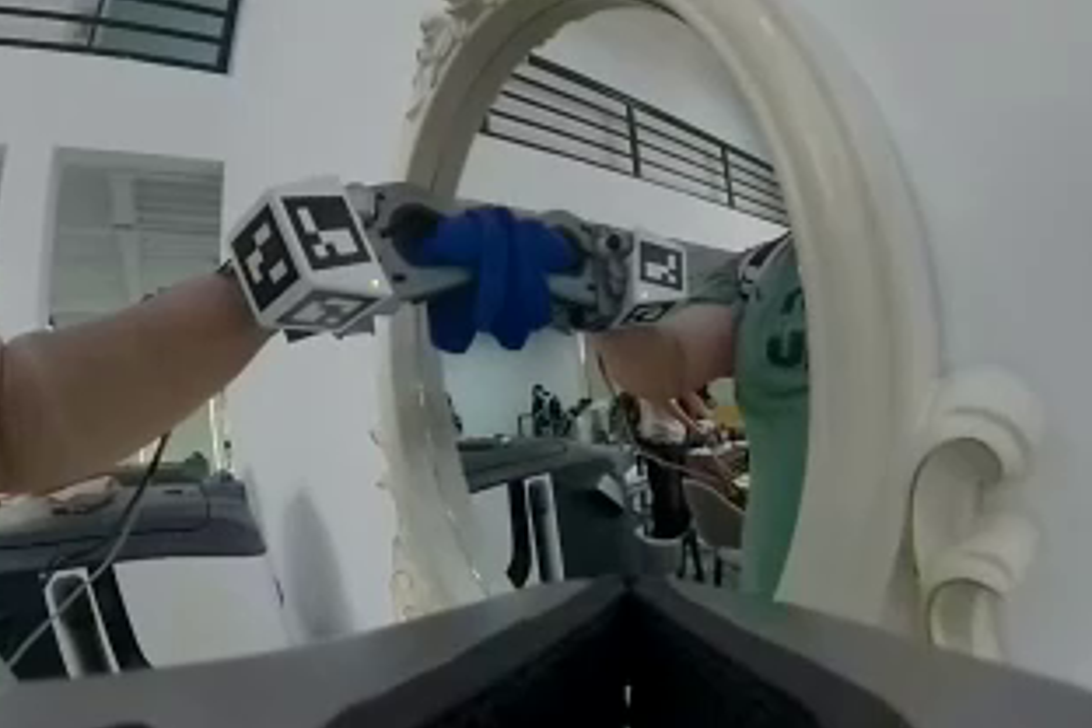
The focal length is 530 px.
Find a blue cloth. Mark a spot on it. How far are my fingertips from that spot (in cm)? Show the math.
Where the fingertips would meet: at (591, 565), depth ≈ 10.7 cm
Blue cloth: at (516, 257), depth ≈ 42.9 cm
Forward = object depth - fingertip depth = 42.9 - 10.7 = 32.2 cm
Right of the fingertips ≈ -8.2 cm
Down from the fingertips ≈ -10.2 cm
Total distance = sqrt(forward^2 + right^2 + down^2) = sqrt(32.2^2 + (-8.2)^2 + (-10.2)^2) = 34.8 cm
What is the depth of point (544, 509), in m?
1.090
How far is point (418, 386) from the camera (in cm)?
54.7
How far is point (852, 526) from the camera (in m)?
0.214
